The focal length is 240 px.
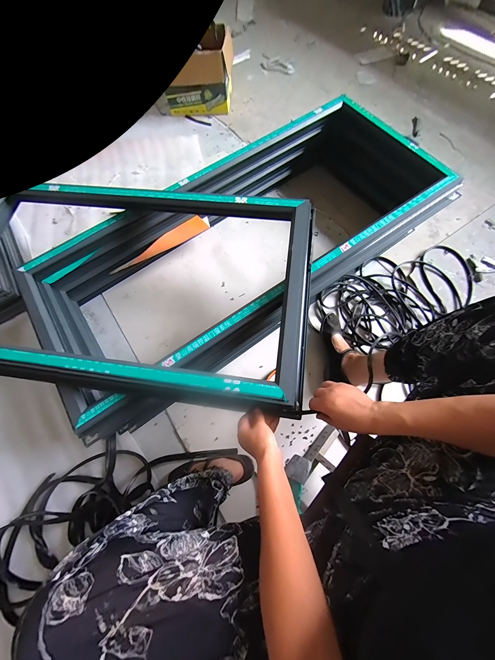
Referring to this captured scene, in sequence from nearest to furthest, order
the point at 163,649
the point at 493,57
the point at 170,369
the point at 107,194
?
the point at 163,649 → the point at 170,369 → the point at 107,194 → the point at 493,57

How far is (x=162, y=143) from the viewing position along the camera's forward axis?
1213mm

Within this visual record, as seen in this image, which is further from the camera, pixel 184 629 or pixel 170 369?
pixel 170 369

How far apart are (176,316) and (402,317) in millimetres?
829

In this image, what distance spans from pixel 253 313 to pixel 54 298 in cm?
64.9

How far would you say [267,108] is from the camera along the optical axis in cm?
128.4

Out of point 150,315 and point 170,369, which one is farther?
point 150,315

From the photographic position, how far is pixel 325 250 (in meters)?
1.007

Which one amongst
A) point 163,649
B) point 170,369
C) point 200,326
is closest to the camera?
point 163,649

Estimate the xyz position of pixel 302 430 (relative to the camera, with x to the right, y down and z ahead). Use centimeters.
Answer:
(17.4, 31.9, 75.6)

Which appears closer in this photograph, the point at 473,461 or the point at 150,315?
the point at 473,461

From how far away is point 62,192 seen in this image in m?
0.695

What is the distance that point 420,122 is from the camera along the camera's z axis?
119.6 centimetres

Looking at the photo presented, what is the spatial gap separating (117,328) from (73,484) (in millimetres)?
507

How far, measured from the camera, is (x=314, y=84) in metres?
1.374

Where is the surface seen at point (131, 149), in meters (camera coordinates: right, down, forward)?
(-0.579, -0.896, 1.189)

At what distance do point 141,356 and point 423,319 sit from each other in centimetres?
101.4

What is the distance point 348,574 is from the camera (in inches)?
11.57

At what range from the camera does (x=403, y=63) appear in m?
1.321

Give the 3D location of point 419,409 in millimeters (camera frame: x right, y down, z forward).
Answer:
(261, 120, 364)

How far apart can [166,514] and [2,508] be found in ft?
2.343

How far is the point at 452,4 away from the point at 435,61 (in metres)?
0.476

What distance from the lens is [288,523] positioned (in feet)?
1.117
